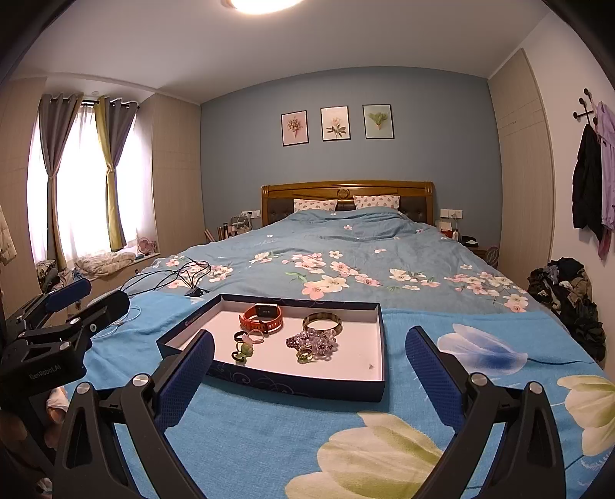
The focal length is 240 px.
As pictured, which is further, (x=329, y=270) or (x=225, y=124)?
(x=225, y=124)

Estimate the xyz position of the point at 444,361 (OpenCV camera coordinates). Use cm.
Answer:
(5.0, 3.5, 7.1)

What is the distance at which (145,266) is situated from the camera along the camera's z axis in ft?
6.620

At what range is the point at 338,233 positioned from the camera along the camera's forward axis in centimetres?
152.6

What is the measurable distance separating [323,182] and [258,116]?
1.150 meters

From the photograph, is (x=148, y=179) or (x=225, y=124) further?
(x=225, y=124)

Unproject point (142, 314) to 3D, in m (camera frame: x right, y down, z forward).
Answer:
(-0.354, 0.103, 0.403)

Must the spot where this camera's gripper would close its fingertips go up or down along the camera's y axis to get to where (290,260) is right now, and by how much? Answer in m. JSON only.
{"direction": "up", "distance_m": 0.056}

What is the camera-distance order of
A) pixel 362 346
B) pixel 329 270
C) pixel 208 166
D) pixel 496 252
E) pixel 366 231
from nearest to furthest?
pixel 362 346
pixel 329 270
pixel 366 231
pixel 496 252
pixel 208 166

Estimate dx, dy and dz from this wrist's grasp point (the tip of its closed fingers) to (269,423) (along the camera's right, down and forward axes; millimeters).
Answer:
(-39, 117, 60)

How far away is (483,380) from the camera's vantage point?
0.055 metres

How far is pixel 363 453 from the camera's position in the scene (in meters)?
0.150

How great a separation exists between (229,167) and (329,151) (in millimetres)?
1227

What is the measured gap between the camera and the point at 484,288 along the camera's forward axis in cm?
63.6

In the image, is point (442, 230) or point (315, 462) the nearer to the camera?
point (315, 462)

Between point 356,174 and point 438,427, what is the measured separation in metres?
2.357

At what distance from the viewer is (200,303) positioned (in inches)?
17.46

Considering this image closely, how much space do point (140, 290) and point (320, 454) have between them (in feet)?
3.049

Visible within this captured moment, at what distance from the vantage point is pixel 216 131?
98.02 inches

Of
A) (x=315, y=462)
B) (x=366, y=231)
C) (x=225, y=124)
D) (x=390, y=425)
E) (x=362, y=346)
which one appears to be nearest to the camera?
(x=315, y=462)

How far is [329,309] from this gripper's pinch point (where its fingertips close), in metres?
0.265

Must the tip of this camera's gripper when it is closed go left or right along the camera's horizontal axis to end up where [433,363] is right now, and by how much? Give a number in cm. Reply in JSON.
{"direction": "right", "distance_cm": 4.6}

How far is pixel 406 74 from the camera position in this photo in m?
1.721

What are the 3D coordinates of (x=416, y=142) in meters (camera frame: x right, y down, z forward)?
(1.077, -1.227, 1.947)

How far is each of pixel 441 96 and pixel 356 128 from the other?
103.7 centimetres

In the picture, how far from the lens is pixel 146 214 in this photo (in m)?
2.130

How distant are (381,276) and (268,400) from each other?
2.329 feet
